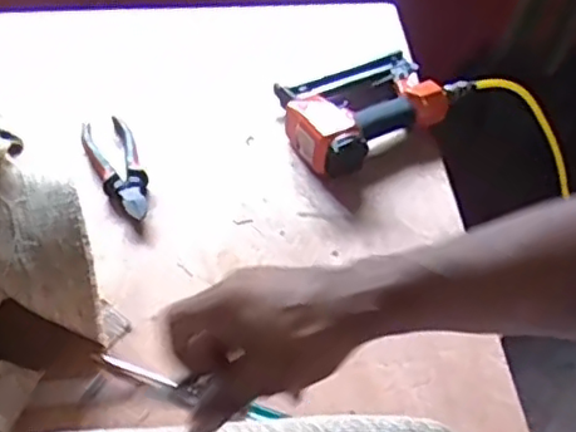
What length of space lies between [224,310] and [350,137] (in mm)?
469

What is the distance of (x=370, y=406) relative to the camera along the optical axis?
0.706 meters

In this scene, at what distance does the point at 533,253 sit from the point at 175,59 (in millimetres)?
672

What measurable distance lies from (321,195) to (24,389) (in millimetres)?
385

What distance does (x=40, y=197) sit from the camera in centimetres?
68.2

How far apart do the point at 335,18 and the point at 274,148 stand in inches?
9.05

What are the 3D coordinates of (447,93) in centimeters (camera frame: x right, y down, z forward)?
(20.2, -15.3, 94.3)

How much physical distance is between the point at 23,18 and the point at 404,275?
2.527 ft

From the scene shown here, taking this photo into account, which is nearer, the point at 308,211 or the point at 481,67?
the point at 308,211

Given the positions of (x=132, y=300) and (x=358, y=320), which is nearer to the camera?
(x=358, y=320)

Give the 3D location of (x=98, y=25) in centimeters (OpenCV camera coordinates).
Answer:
(-24.4, -24.3, 97.4)

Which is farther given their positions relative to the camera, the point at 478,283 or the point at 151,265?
the point at 151,265

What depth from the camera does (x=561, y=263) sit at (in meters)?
0.393

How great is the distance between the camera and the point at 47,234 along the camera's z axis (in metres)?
0.673

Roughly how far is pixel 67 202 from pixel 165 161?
0.695ft

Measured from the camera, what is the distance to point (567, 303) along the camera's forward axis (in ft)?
1.319

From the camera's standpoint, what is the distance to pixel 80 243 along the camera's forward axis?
2.243ft

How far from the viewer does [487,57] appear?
1.661 metres

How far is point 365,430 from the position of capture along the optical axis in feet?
1.677

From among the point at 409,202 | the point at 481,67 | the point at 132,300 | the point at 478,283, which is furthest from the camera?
the point at 481,67

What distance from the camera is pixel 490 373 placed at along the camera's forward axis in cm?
71.1

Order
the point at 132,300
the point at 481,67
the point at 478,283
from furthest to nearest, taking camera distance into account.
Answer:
the point at 481,67, the point at 132,300, the point at 478,283

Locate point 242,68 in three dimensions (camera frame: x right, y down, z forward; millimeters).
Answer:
(-58, -189, 972)
